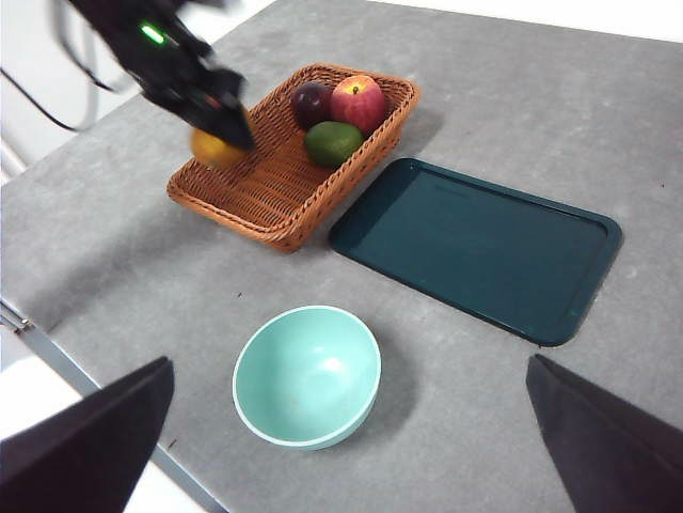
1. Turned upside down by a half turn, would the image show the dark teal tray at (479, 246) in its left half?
yes
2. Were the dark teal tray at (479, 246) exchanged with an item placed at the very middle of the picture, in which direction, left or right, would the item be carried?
right
